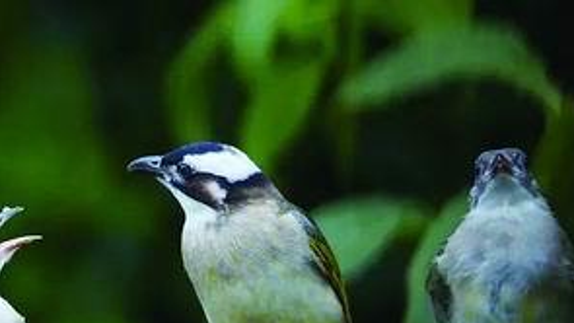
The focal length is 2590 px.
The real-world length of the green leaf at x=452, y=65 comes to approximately 10 cm.
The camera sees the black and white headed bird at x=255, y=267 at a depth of 115 cm.
